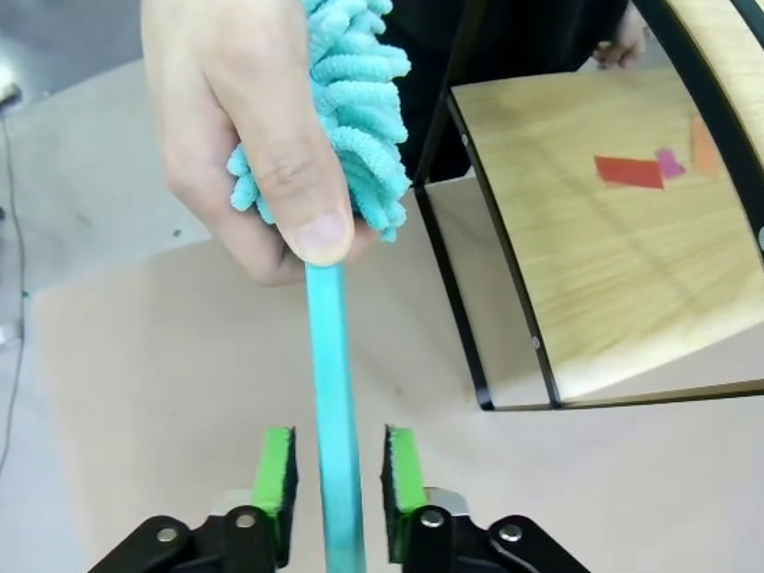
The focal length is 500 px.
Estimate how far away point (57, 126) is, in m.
1.52
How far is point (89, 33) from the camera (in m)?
1.60
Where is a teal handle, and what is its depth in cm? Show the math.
Location: (327, 304)
Edge pixels: (319, 450), (358, 448)
Size in the image = sqrt((358 - 319)**2 + (450 - 448)**2) = 39 px
True size ~ 1.0 cm
Distance from the camera = focal length * true size / size in the image = 500 * 1.0 / 39 = 12.8 cm
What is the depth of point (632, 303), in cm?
25.8
